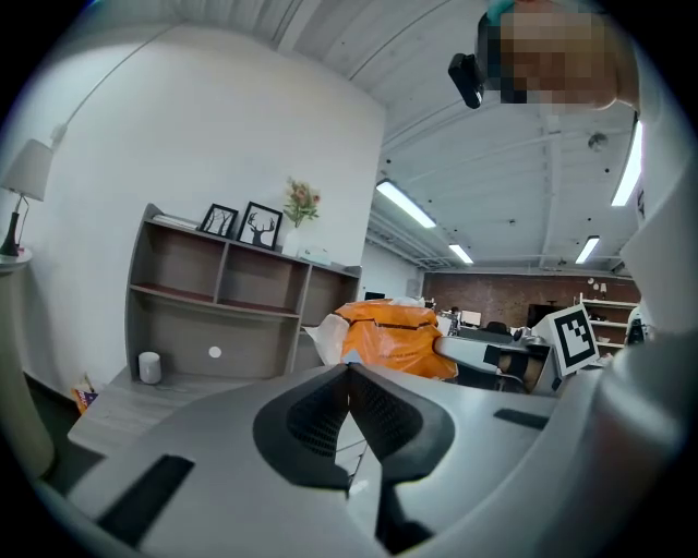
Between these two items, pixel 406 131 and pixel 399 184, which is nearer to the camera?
pixel 406 131

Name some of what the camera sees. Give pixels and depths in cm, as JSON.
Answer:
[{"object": "pack", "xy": [399, 338], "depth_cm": 16.7}]

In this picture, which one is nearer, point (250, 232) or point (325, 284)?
point (250, 232)

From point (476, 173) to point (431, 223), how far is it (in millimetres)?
953

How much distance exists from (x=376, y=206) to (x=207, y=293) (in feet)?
9.723

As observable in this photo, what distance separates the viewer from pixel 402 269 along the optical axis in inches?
182.23

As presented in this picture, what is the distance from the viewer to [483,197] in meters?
1.938

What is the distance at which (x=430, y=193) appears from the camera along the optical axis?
226.6cm

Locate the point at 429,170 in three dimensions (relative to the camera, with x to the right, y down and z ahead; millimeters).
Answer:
(1051, -1449, 1831)

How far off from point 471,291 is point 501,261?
3.963 ft

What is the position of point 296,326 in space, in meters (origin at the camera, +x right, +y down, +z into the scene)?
(-0.216, 0.190, 0.629)

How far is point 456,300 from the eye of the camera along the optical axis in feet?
14.530

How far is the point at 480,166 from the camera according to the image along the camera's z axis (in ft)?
4.769

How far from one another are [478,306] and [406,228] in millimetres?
3115

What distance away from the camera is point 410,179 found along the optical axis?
2.071 m

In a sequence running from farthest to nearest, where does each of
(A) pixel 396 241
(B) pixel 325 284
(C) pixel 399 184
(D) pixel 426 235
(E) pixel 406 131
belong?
(A) pixel 396 241
(D) pixel 426 235
(C) pixel 399 184
(E) pixel 406 131
(B) pixel 325 284

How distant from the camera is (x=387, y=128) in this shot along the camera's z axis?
136.7 centimetres

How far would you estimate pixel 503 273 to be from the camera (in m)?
3.558
